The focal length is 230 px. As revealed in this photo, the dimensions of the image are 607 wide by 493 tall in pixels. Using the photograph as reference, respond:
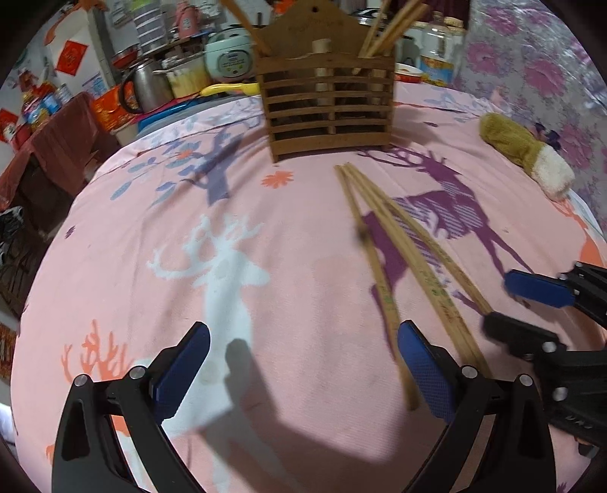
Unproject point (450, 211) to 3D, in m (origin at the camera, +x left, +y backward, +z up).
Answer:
(-0.129, -0.175, 0.042)

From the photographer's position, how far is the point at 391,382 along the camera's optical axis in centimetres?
10.5

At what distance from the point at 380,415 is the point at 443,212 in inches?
6.54

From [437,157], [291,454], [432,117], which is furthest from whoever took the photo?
[432,117]

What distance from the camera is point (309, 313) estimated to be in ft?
0.437

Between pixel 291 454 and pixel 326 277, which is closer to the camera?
pixel 291 454

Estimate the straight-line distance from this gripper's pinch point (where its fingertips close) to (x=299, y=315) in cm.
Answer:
0.4

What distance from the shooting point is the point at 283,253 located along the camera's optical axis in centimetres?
16.0

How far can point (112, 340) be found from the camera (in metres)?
0.122

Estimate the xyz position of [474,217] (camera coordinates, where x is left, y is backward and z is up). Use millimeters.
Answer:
(-155, -170, 38)

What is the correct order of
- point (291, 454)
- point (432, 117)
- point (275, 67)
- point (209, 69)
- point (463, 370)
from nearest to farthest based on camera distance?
point (463, 370) → point (291, 454) → point (275, 67) → point (432, 117) → point (209, 69)

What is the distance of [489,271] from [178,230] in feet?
0.848

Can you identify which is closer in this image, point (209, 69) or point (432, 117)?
point (432, 117)

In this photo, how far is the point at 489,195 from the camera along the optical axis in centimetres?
18.6

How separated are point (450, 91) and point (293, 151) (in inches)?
21.46

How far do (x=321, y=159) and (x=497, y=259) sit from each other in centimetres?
19.8

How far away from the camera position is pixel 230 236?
17.2 centimetres

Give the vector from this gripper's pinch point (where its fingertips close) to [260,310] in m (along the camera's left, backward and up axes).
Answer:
(0.026, -0.005, 0.003)

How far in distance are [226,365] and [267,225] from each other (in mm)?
106

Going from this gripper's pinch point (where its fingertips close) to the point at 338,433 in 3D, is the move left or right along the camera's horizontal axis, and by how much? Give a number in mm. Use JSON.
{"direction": "right", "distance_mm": 17}

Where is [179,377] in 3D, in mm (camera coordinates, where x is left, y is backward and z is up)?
(49, -74, -47)

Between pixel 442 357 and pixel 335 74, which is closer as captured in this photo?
pixel 442 357

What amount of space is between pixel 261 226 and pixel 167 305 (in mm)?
92

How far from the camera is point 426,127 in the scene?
0.930 ft

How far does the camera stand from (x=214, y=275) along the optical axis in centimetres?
15.2

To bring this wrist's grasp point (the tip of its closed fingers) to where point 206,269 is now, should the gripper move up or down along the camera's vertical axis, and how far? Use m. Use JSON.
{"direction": "up", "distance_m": 0.027}

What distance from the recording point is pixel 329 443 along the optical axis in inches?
3.50
